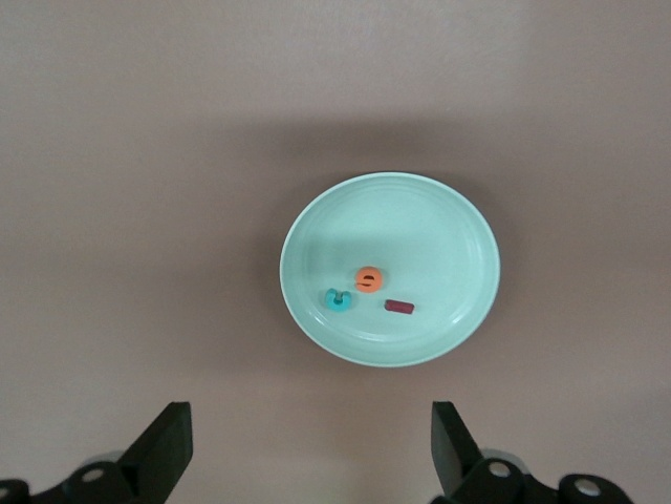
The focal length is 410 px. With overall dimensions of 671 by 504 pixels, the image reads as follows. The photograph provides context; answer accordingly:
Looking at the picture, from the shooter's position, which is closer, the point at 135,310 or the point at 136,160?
the point at 136,160

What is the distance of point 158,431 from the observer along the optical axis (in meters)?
0.13

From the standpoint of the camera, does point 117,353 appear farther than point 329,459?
No

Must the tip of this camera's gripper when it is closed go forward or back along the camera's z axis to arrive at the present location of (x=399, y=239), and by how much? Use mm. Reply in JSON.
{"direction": "forward", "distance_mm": 209}

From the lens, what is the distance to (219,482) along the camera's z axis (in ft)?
1.77

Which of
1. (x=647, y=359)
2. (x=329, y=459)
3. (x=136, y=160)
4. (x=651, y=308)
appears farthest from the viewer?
(x=329, y=459)

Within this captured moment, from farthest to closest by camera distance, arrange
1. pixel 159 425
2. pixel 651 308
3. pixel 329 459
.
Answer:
pixel 329 459, pixel 651 308, pixel 159 425

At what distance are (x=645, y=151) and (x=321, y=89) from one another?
272mm

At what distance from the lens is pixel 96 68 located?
331 millimetres

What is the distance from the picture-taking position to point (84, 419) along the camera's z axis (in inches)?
19.79

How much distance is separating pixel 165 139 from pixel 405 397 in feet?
1.19

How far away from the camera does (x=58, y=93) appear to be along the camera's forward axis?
341mm

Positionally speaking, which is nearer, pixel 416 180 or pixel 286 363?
pixel 416 180

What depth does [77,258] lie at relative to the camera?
0.41 m

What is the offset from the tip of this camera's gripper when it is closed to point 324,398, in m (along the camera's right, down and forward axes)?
(-0.006, 0.100, 0.301)

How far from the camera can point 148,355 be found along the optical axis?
1.489 ft

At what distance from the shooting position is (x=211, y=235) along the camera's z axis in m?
0.39

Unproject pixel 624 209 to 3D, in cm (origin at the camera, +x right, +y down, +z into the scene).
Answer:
(25.1, -4.1, 35.4)

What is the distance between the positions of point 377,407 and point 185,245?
0.913 ft

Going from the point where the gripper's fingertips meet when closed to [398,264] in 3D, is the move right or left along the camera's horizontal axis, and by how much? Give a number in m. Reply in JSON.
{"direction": "right", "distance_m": 0.067}

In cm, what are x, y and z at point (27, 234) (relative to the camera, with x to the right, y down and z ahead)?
(-30.8, -2.2, 39.8)

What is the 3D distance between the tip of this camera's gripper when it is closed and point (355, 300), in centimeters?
24.1

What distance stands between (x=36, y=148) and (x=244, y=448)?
15.74 inches

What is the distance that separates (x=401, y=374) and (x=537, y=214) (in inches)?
8.48

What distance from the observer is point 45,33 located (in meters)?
0.32

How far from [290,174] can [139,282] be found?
197mm

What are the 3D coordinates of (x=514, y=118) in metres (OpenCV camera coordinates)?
(0.143, -0.112, 0.328)
